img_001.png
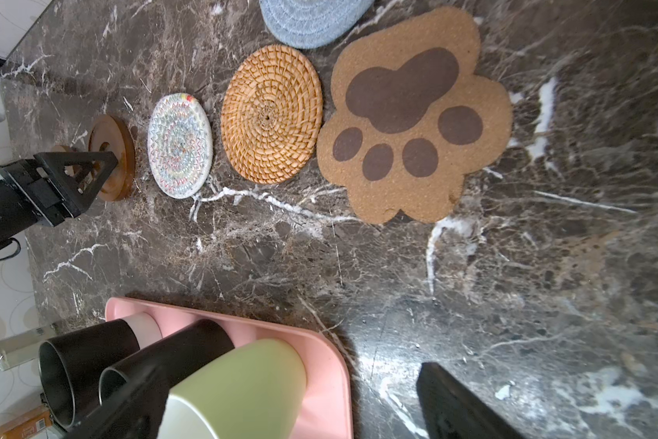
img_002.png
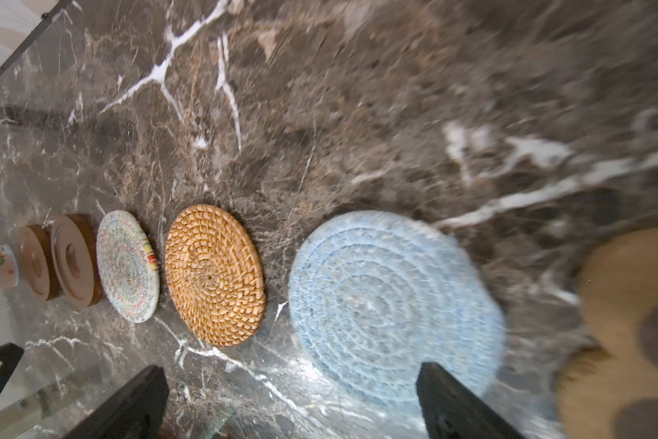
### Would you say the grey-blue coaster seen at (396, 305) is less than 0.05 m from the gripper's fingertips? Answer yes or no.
No.

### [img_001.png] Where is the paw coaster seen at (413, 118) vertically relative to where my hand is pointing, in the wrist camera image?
In tool coordinates, the vertical delta from the gripper's pointing axis to the paw coaster seen at (413, 118) is 0.071 m up.

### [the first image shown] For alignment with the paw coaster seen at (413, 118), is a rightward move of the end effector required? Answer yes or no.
Yes.

